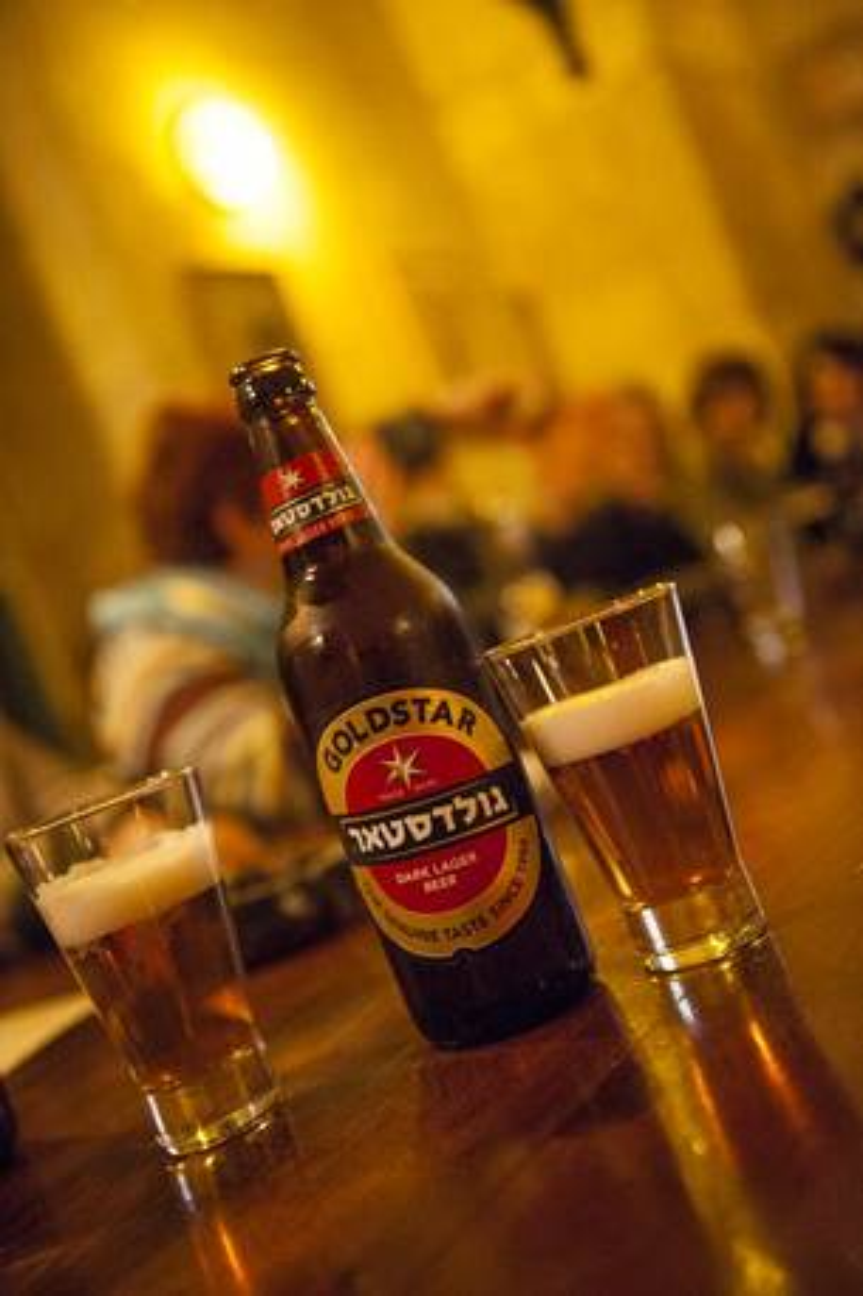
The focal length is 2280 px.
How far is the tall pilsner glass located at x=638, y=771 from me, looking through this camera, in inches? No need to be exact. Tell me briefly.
Roughly 31 inches from the viewpoint.
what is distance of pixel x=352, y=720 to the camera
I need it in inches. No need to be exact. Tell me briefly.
Close to 31 inches.
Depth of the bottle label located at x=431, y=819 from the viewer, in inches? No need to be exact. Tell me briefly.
Estimated at 31 inches.
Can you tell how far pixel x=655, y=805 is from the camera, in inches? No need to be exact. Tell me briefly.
Looks like 31 inches.
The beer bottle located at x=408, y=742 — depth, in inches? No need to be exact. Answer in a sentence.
It's about 31 inches away.
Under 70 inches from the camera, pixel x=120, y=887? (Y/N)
Y.
